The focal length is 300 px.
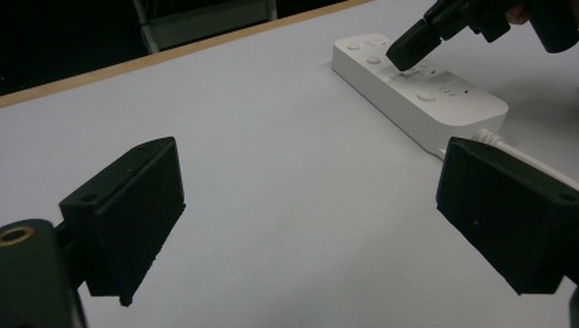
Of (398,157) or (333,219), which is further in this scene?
(398,157)

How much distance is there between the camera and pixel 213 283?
7.02 inches

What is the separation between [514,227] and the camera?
0.071 metres

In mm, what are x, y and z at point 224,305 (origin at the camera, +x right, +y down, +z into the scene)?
(-37, 80, 168)

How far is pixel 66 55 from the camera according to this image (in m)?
1.488

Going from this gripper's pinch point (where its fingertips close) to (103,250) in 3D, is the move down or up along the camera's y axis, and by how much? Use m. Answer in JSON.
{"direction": "down", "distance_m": 0.016}

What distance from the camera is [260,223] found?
0.689 ft

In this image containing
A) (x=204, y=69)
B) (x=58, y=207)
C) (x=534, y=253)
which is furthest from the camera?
(x=204, y=69)

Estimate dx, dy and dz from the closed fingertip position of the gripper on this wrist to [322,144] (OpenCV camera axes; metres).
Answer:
(0.021, -0.020, 0.160)

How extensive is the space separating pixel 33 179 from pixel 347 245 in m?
0.280

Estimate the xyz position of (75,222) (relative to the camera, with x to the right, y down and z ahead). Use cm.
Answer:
(-4.4, 1.2, 6.1)

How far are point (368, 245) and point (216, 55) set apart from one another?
1.232ft

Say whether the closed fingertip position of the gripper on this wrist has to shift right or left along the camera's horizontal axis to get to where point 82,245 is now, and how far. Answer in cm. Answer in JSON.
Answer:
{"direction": "left", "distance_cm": 5.4}

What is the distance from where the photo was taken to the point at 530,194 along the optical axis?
66 mm

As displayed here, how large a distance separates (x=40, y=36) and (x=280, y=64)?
5.362 feet

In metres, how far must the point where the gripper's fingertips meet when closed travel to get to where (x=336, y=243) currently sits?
0.098

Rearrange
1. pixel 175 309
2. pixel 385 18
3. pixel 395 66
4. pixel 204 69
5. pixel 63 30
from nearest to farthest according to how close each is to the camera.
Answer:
pixel 175 309, pixel 395 66, pixel 204 69, pixel 385 18, pixel 63 30

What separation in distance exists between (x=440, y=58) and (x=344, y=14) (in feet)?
0.807

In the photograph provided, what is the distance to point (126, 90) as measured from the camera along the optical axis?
384 millimetres

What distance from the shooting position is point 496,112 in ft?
0.771

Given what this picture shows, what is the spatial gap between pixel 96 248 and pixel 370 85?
0.962 feet

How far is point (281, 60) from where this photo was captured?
417mm

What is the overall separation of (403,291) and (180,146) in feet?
0.735

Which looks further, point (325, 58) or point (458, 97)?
point (325, 58)

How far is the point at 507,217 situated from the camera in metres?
0.072

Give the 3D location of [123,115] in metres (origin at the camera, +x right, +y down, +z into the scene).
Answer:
(-0.190, -0.056, 0.337)
